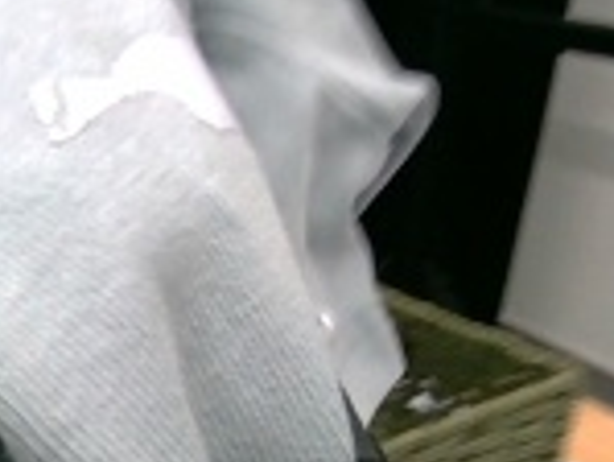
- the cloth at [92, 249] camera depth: 7.0 cm
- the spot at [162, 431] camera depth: 6.8 cm
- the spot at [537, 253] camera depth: 178.2 cm
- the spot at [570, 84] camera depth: 169.7 cm
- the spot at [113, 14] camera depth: 8.3 cm
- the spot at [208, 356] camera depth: 7.6 cm
